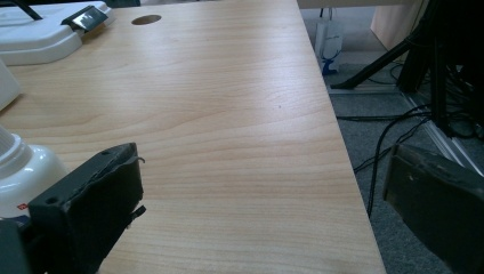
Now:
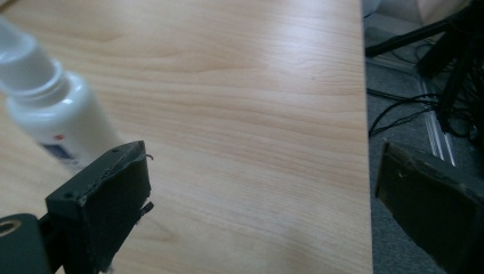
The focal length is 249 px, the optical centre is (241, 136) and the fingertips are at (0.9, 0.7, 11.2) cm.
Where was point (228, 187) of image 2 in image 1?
[213, 226]
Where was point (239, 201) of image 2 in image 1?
[225, 238]
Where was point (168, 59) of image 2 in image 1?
[141, 124]
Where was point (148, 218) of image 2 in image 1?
out of view
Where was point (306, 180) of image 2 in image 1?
[292, 200]
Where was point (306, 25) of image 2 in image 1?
[265, 67]
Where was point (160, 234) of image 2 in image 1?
out of view
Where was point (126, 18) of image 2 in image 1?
[103, 101]
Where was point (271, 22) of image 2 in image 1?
[234, 72]
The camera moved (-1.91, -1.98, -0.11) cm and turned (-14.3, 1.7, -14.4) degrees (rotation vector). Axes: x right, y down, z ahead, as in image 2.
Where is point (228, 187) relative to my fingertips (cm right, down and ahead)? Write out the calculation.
In image 1: (213, 226)
Lens distortion: small
Without the rotation = (213, 226) rotated by (14.3, -1.7, 14.4) degrees = (194, 151)
Shift in y = 151 - 187 = -36 px
Pixels from centre = 151 - 136 = 15 px
Depth = (focal length * move down - pixels from centre * move ahead) / shift = (249 * (-1.98) - 15 * (-0.11)) / (-36) = (-493.02 - (-1.65)) / (-36) = -491.37 / (-36) = 13.6 cm
Right of the camera = (x - centre x) * depth / focal length = (228 - 241) * 13.6 / 249 = -0.7 cm
Down from the camera = (y - centre y) * depth / focal length = (187 - 136) * 13.6 / 249 = 2.8 cm
Offset = (right, down, depth) - fingertips = (-0.7, 2.8, 13.6) - (0.9, 0.7, 11.2) = (-1.6, 2.1, 2.4) cm
Between the fingers? no
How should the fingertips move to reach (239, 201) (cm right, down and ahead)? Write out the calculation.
In image 1: (225, 238)
Lens distortion: small
Without the rotation = (225, 238) rotated by (14.3, -1.7, 14.4) degrees = (203, 164)
Shift in y = 164 - 201 = -37 px
Pixels from centre = 164 - 136 = 28 px
Depth = (focal length * move down - pixels from centre * move ahead) / shift = (249 * (-1.98) - 28 * (-0.11)) / (-37) = (-493.02 - (-3.08)) / (-37) = -489.94 / (-37) = 13.2 cm
Right of the camera = (x - centre x) * depth / focal length = (239 - 241) * 13.2 / 249 = -0.1 cm
Down from the camera = (y - centre y) * depth / focal length = (201 - 136) * 13.2 / 249 = 3.4 cm
Offset = (right, down, depth) - fingertips = (-0.1, 3.4, 13.2) - (0.9, 0.7, 11.2) = (-1.0, 2.7, 2.0) cm
Between the fingers? no
